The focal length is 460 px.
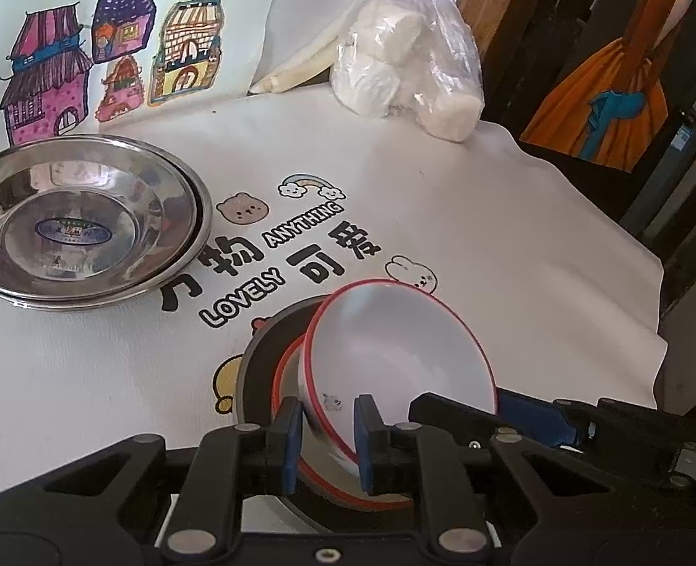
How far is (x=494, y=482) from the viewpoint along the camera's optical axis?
3.33 inches

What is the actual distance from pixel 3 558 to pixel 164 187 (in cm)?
27.2

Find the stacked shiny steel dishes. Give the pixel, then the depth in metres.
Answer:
[75,223], 0.255 metres

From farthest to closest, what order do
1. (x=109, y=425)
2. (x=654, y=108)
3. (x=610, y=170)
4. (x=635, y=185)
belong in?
(x=635, y=185) > (x=610, y=170) > (x=654, y=108) > (x=109, y=425)

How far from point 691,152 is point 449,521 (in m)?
2.332

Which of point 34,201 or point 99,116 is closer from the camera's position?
point 34,201

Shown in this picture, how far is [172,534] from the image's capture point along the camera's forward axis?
0.187ft

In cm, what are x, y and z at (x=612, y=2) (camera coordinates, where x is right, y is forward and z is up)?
(58.6, 75.5, 61.6)

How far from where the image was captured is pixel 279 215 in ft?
1.127

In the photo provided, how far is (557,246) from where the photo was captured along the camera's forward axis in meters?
0.471

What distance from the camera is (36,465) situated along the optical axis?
160 mm

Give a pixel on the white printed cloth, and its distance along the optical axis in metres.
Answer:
[446,217], 0.428 metres

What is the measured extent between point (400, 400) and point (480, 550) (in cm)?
12.8

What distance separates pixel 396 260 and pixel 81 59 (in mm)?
295

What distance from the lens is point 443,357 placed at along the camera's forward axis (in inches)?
7.69

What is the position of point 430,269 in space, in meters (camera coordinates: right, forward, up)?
(0.064, 0.360, 0.011)

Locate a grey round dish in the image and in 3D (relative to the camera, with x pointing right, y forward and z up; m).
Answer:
(255, 360), at (-0.038, 0.187, -0.032)

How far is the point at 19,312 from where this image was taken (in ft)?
0.680

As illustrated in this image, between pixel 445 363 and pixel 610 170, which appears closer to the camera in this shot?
pixel 445 363

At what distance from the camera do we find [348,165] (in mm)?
436
